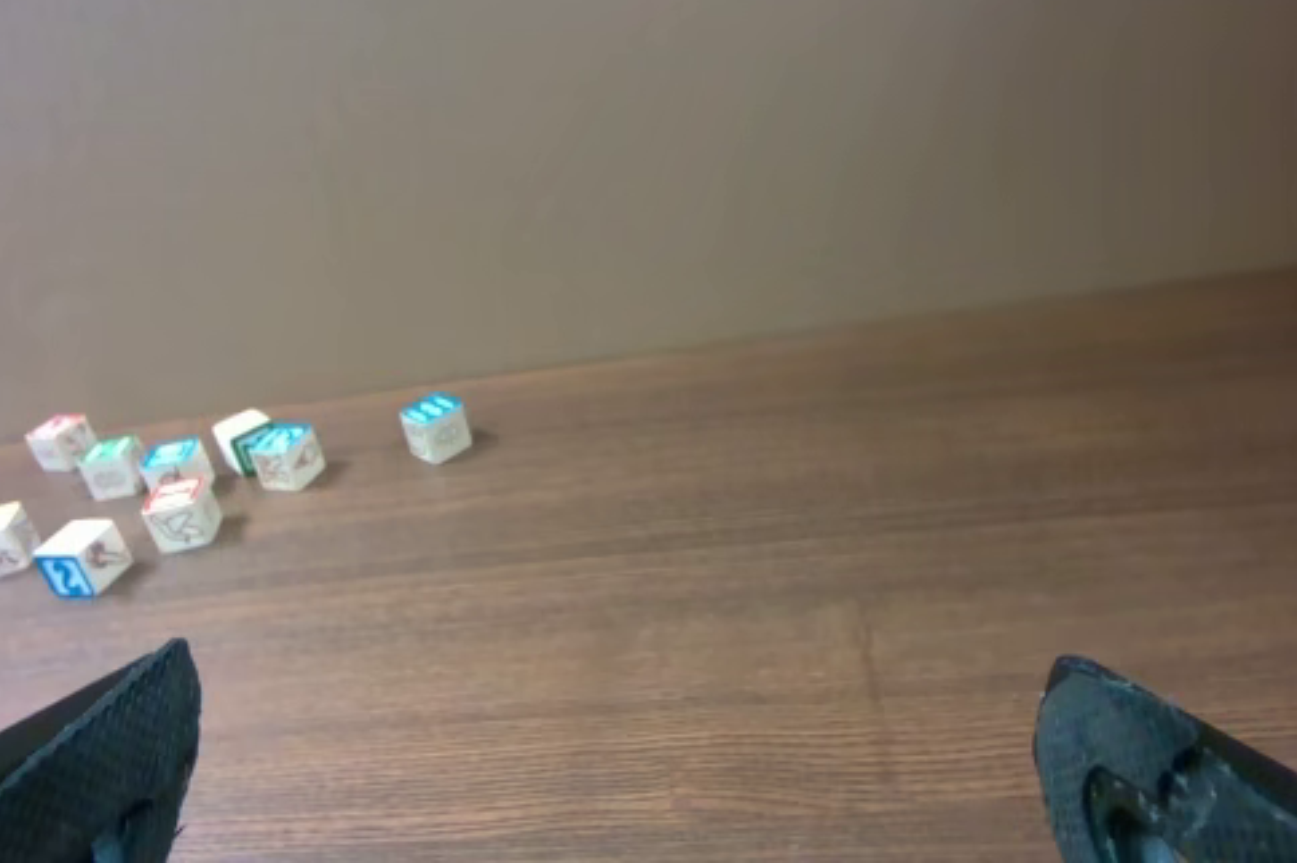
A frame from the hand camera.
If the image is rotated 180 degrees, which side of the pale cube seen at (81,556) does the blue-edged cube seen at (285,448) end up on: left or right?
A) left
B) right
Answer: A
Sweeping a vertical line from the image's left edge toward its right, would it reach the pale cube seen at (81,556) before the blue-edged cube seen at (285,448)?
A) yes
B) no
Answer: A
